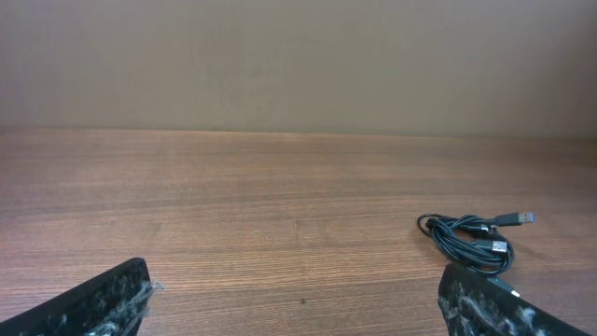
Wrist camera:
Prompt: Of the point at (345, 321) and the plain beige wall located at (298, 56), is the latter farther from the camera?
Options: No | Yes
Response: Yes

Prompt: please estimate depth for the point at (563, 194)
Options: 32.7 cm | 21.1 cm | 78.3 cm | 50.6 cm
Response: 50.6 cm

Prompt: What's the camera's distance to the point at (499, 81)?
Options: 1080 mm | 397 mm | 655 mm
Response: 655 mm

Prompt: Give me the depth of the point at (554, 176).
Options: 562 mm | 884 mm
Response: 562 mm

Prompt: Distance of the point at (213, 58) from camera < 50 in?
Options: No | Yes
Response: Yes

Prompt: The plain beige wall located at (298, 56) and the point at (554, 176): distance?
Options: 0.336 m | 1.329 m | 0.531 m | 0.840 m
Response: 0.531 m

